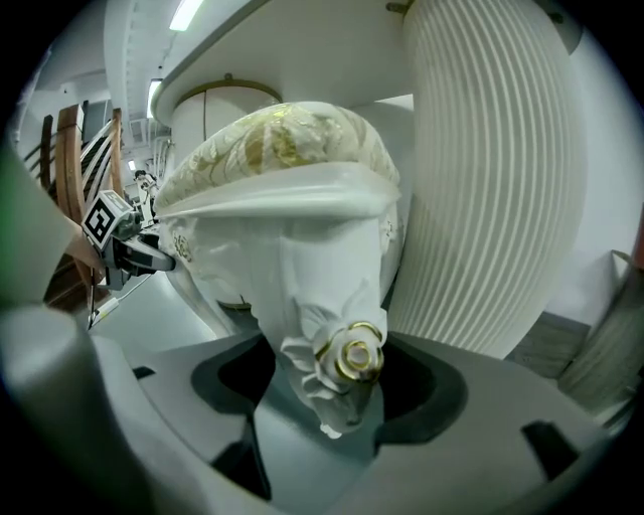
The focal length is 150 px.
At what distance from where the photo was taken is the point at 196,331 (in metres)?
0.423

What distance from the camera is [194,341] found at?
0.382 metres
